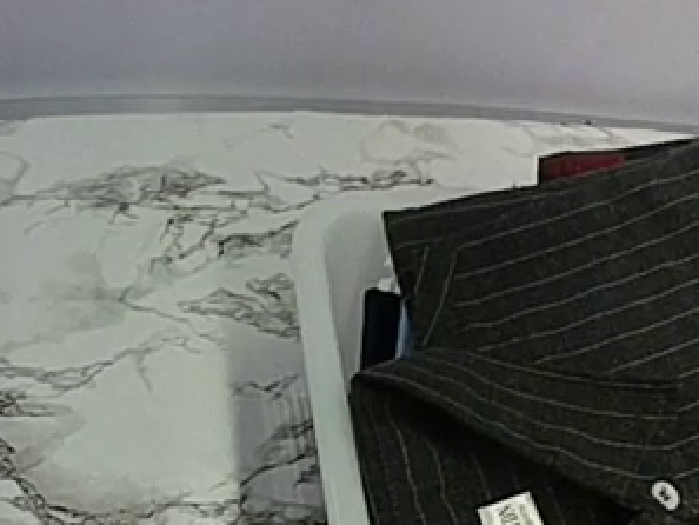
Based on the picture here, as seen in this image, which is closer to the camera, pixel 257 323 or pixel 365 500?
pixel 365 500

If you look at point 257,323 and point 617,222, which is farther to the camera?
point 257,323

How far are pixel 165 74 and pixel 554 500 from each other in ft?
1.291

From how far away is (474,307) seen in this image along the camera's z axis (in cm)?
31.2

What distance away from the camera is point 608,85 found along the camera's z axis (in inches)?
25.14

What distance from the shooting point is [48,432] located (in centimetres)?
35.4

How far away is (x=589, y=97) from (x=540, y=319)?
398mm

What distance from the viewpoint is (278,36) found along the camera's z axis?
528 mm

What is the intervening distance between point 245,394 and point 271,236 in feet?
0.358

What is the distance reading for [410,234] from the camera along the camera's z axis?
1.103 feet

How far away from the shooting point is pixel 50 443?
1.152 ft

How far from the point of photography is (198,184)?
1.576 ft

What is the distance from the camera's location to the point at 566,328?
29.9 cm

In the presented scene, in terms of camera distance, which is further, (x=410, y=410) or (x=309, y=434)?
(x=309, y=434)

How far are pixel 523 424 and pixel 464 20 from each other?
36.6 cm

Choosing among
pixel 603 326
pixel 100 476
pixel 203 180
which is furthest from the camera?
pixel 203 180

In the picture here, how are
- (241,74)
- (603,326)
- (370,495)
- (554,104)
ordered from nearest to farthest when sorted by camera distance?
(370,495) → (603,326) → (241,74) → (554,104)

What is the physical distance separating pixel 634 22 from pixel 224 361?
1.380 feet

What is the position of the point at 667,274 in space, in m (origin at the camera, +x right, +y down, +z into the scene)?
(0.128, 0.004, 0.303)

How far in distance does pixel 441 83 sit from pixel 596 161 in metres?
0.245

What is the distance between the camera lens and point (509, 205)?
0.331 metres

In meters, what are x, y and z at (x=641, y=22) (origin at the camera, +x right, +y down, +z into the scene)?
(0.234, -0.192, 0.589)

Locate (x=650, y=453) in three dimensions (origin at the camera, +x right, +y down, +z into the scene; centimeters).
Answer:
(10.5, 6.5, 25.8)
